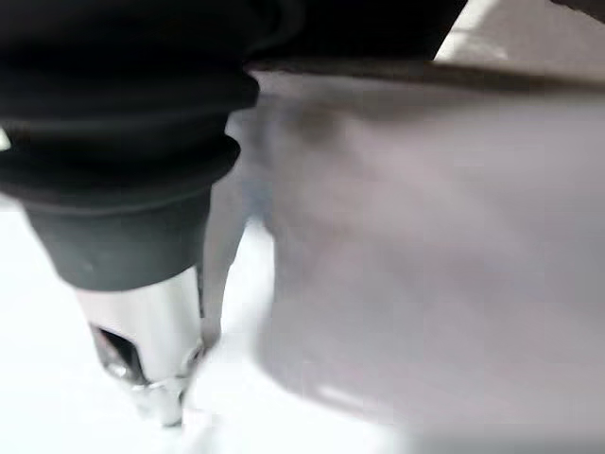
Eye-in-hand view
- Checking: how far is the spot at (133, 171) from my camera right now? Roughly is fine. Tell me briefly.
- About 0.07 m.
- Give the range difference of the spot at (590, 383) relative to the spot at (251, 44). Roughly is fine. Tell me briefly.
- 0.06 m.
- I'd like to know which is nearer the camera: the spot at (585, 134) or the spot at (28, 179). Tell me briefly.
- Going with the spot at (28, 179).
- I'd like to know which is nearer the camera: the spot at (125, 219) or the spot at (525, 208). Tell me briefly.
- I'd say the spot at (125, 219).
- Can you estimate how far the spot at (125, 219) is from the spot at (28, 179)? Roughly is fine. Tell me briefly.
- That's roughly 0.02 m.
